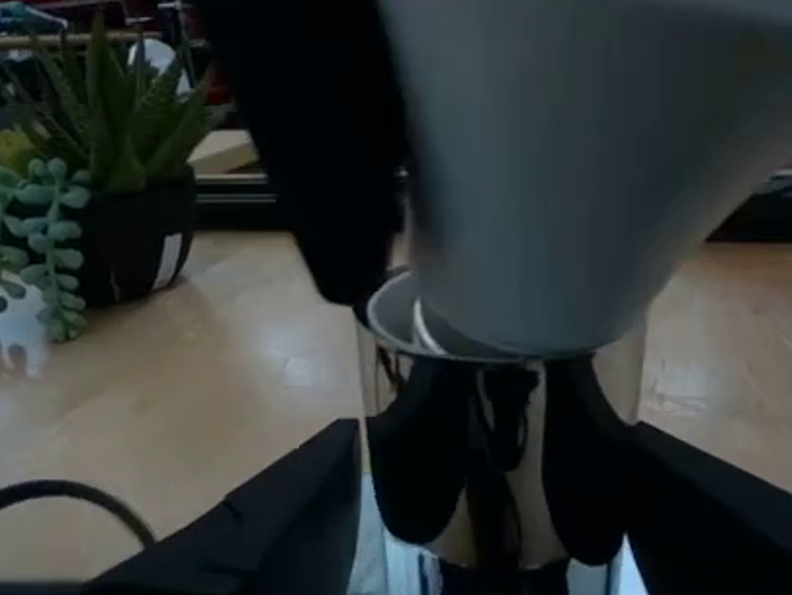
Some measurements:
claw tip to the shiny socket at x=495, y=490 distance - 3.1 cm
gripper-frame in-plane fingertip move to the white lightbulb at x=620, y=155 - 0.5 cm right / 5.2 cm up
